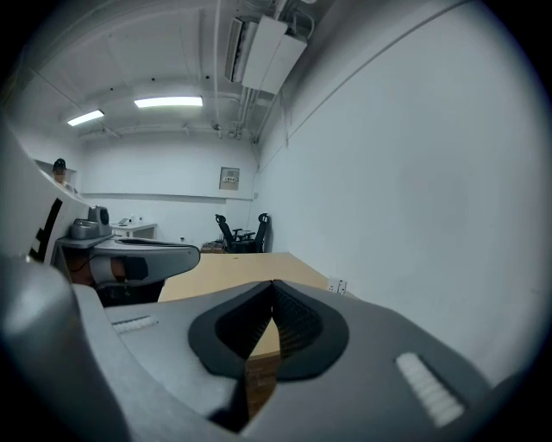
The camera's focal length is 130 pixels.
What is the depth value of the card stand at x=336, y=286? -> around 534 mm
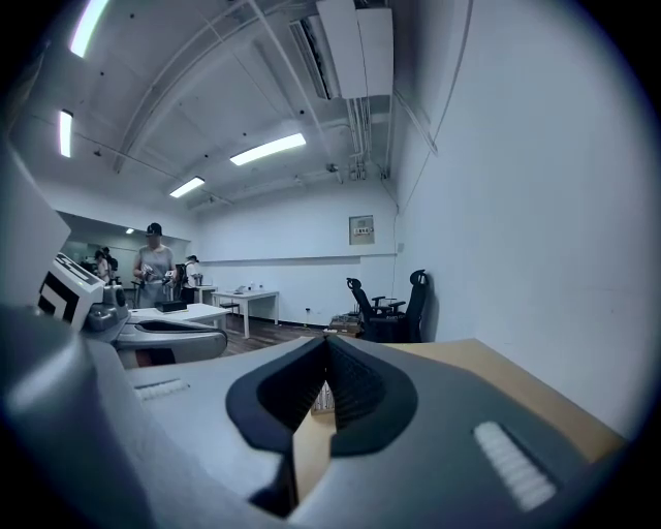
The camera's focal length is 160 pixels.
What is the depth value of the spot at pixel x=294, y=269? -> around 3346 mm
